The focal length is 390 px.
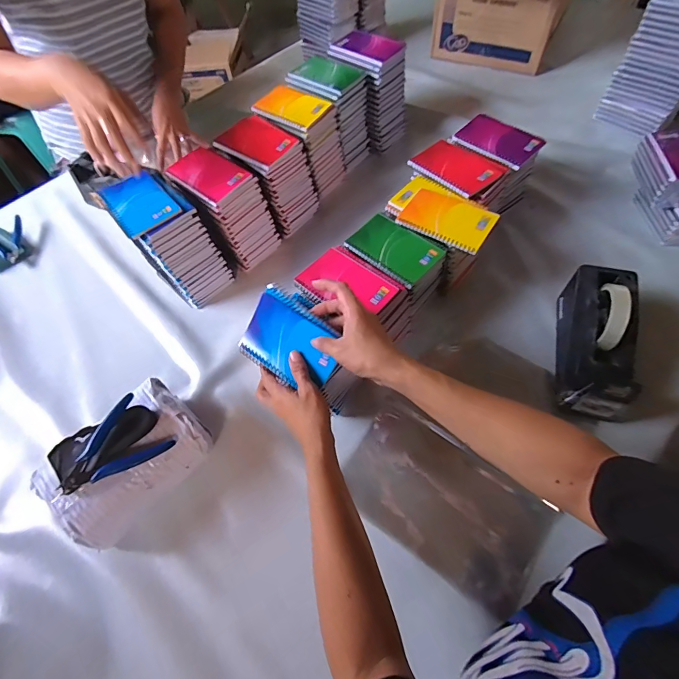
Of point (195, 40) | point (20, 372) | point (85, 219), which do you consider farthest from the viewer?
point (195, 40)

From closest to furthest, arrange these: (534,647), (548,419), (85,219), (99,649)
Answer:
(534,647) < (548,419) < (99,649) < (85,219)

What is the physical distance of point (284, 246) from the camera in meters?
0.758

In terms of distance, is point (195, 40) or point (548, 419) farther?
point (195, 40)

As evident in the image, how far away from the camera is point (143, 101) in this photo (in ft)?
2.745

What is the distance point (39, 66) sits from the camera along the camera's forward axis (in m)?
0.526

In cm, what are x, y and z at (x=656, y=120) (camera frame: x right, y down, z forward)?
(63.1, -43.6, 76.8)

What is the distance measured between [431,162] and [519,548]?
597mm

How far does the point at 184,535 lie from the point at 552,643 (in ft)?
1.400

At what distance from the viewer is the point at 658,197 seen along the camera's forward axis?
63.0cm

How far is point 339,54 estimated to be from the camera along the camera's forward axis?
73.8cm

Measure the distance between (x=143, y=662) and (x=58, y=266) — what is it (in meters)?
0.694

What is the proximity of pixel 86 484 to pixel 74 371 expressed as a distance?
27.0 centimetres

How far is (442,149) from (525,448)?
51.9 centimetres

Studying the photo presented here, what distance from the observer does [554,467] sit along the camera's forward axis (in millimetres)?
333

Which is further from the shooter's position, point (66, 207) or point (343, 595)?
point (66, 207)

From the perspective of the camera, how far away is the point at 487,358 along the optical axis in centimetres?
59.2

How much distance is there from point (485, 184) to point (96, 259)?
2.413 feet

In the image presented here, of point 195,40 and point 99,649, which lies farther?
point 195,40

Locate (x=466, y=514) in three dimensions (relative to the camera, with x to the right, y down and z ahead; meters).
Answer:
(0.181, 0.249, 0.551)

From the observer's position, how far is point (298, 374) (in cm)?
45.9

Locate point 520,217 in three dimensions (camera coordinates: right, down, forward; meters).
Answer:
(0.346, -0.232, 0.737)

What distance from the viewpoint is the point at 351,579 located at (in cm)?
35.4
